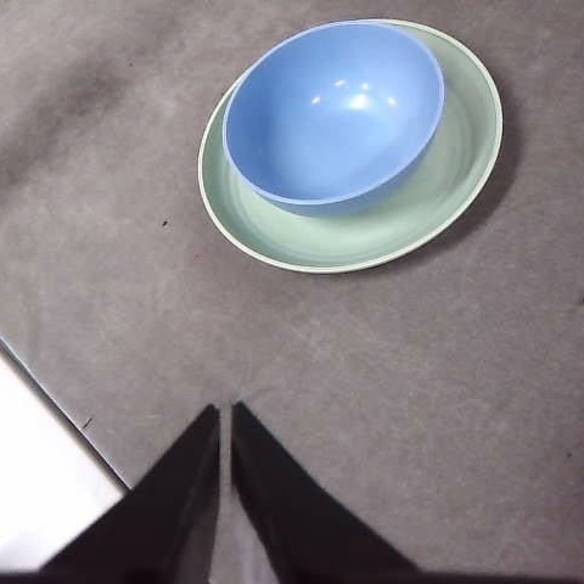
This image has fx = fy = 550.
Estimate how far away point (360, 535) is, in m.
0.073
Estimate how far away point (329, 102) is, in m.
0.393
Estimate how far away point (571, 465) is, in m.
0.275
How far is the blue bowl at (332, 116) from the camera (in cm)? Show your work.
True size ≈ 13.6 cm
Opposite edges: (286, 208), (378, 23)
Size in the image = √((378 − 286)² + (208 − 23)²) = 207 px
Depth = focal length × true size ÷ size in the image = 550 × 13.6 ÷ 207 = 36.1 cm
